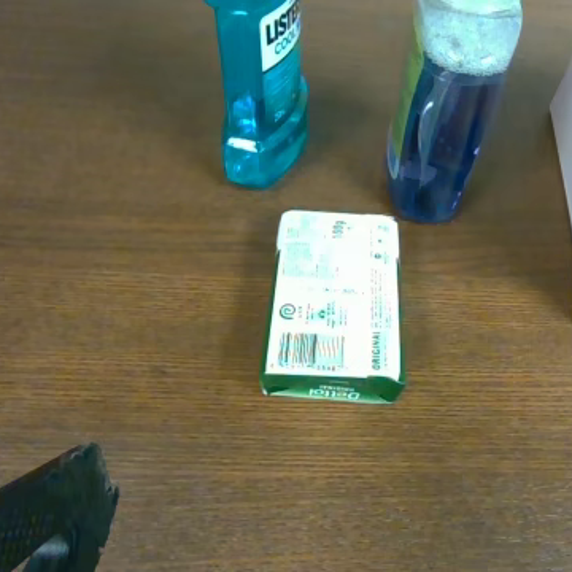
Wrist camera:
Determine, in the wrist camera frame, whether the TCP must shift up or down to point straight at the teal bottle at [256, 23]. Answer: Up
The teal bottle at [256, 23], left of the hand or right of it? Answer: Left
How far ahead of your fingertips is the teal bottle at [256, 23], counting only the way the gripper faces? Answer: 173 millimeters
